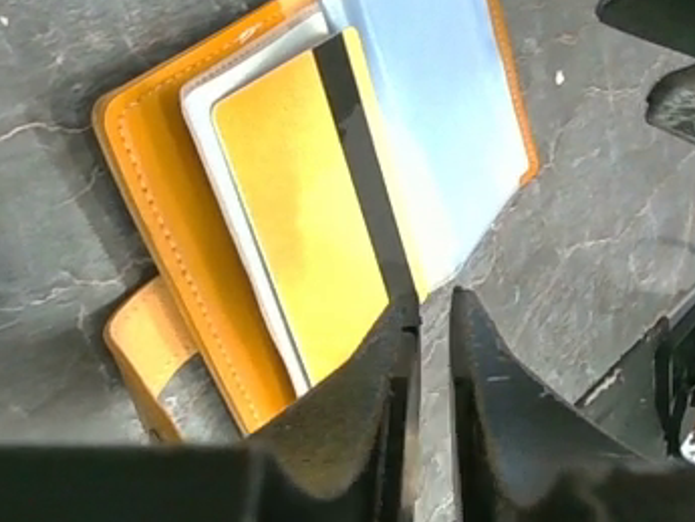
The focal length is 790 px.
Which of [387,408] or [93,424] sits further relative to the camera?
[93,424]

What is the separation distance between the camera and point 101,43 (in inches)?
6.43

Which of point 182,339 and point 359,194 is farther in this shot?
point 359,194

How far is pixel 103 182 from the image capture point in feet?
0.549

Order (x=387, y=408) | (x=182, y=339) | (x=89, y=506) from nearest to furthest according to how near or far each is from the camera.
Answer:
(x=89, y=506)
(x=387, y=408)
(x=182, y=339)

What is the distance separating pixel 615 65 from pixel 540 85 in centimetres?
7.9

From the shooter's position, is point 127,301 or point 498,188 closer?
point 127,301

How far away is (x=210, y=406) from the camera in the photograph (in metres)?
0.195

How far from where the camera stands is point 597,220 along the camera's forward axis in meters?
0.363

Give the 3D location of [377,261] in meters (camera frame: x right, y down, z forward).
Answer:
(0.009, 0.000, 0.219)

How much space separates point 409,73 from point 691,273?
342mm

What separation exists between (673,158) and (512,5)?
0.209 meters

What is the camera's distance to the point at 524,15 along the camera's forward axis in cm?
29.2

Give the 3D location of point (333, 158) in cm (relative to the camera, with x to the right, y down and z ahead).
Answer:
(-0.3, -2.6, 19.9)

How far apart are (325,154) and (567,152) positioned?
17.0 centimetres

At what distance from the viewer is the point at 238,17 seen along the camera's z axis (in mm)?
189

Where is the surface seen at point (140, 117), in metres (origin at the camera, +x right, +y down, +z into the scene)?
(-0.041, -0.029, 0.161)

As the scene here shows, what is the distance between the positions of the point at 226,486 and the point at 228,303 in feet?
0.477

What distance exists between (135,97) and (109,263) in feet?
0.115

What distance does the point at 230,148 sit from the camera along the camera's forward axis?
0.173m

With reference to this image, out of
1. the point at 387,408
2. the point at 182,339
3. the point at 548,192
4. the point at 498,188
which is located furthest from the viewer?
the point at 548,192

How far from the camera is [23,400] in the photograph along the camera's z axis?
0.160 meters

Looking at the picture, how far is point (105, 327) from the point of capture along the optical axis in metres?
0.171
